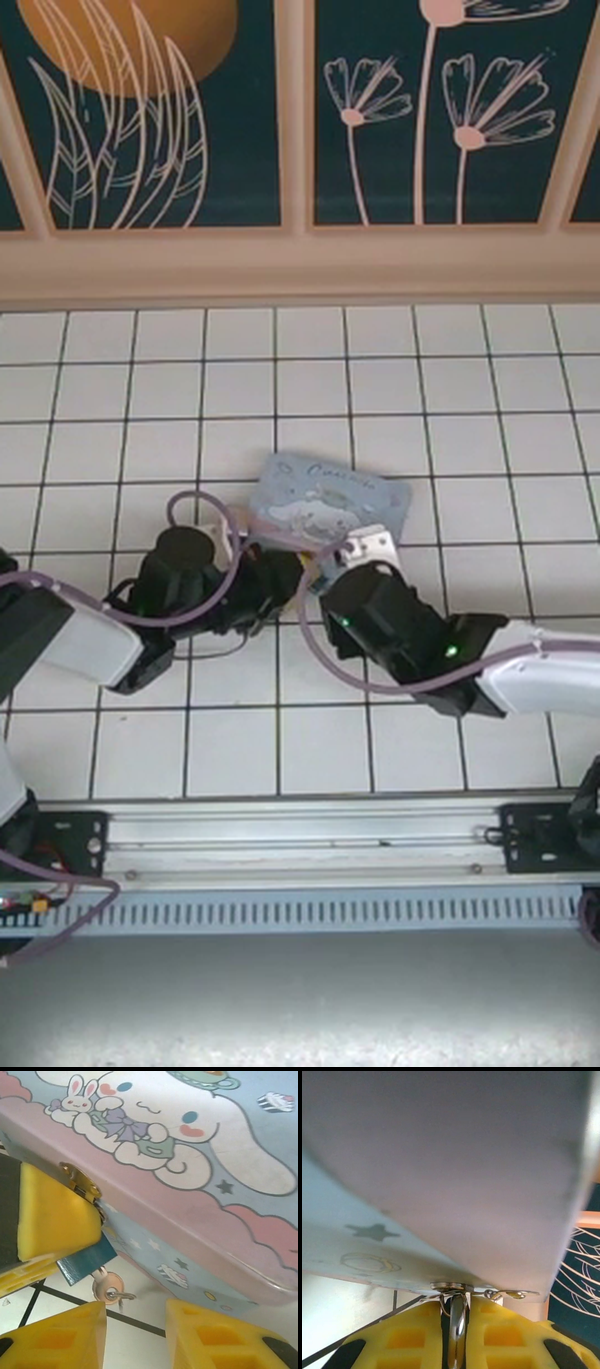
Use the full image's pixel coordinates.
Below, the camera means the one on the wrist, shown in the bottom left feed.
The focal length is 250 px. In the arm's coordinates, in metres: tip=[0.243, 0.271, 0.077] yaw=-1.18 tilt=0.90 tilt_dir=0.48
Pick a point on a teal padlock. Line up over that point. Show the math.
Teal padlock: pixel (85, 1260)
Going straight down, the gripper lands at: (147, 1322)
Error right in the image ≈ -0.020 m
Error up in the image ≈ 0.021 m
Image right, in the arm's axes = (cos(yaw), sin(yaw)) = (cos(-1.18), sin(-1.18)) = (0.381, -0.925)
Image up, in the arm's axes = (-sin(yaw), cos(yaw)) = (0.925, 0.381)
Move = error right * image right + error up * image up = -0.020 * (0.381, -0.925) + 0.021 * (0.925, 0.381) = (0.012, 0.027) m
New position = tip + move = (0.243, 0.271) + (0.012, 0.027) = (0.255, 0.298) m
Distance to move = sqrt(0.012^2 + 0.027^2) = 0.030 m
Lined up before moving (within 0.02 m)? 0.030 >= 0.02, so no
